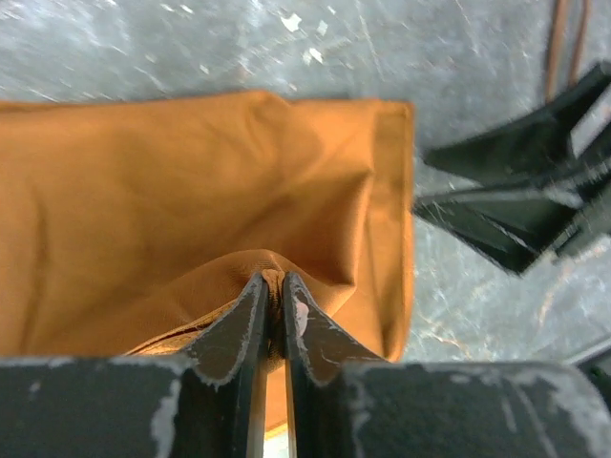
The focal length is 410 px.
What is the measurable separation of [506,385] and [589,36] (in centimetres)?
47.2

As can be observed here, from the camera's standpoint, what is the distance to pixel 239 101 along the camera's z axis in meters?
0.247

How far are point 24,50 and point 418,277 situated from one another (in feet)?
1.014

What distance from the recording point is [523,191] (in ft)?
0.785

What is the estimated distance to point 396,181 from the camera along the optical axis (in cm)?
31.7

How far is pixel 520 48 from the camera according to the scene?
1.161 ft

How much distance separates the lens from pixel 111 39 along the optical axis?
0.695ft

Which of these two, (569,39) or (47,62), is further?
(569,39)

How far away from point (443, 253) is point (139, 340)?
0.251 m

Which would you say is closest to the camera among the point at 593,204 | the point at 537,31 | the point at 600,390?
the point at 593,204

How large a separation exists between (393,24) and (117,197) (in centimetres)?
21.9

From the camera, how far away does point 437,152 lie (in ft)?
1.036

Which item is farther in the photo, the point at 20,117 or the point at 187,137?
the point at 187,137

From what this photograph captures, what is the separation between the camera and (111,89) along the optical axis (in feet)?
0.709

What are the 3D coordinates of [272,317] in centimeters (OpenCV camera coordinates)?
(-1.0, 2.6, 12.3)

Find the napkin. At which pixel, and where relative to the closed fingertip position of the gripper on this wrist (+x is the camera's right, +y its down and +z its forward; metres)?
(136, 210), offset (-0.087, -0.030, 0.085)

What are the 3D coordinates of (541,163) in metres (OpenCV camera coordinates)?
(0.163, -0.045, 0.294)

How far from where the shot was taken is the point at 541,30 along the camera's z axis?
362 mm
